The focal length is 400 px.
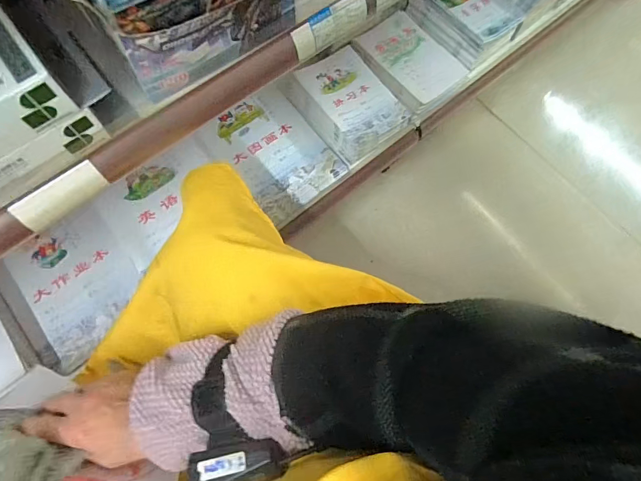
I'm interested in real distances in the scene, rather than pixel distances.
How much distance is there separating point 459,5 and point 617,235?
59.5 centimetres

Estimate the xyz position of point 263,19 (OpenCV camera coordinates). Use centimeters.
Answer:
(-5.7, -22.0, 39.8)

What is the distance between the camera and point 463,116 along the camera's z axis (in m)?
1.050

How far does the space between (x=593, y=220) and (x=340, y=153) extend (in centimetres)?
61.5

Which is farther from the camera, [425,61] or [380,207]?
[380,207]

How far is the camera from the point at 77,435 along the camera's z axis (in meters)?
0.345

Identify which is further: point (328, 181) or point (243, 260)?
point (328, 181)

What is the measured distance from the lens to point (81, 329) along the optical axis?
0.600 metres

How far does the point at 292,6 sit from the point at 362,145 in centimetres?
30.5

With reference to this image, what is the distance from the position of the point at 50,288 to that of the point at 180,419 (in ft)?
1.415

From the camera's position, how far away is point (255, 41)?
16.33 inches

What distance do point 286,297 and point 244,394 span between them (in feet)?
0.372

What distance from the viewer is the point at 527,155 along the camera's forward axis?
98.6 centimetres

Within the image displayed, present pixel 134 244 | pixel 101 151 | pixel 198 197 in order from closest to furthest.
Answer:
pixel 101 151 → pixel 198 197 → pixel 134 244

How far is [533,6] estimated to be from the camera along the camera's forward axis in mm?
813

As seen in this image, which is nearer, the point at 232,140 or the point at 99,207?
the point at 99,207

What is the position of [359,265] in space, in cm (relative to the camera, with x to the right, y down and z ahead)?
(8.4, 5.5, 86.2)

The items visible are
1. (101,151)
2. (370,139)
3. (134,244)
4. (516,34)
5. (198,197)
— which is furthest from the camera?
(516,34)

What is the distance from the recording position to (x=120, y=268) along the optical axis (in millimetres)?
620

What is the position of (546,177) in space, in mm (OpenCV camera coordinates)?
(547, -152, 965)

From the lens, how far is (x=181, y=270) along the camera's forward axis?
1.341ft

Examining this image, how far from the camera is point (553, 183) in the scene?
956 millimetres
